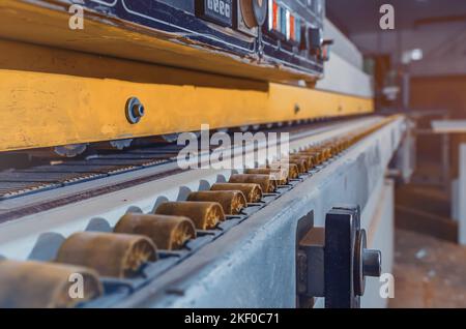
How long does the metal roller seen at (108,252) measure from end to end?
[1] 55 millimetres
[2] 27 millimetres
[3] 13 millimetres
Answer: [1]
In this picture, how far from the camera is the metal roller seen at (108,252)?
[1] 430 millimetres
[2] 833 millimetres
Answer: [1]
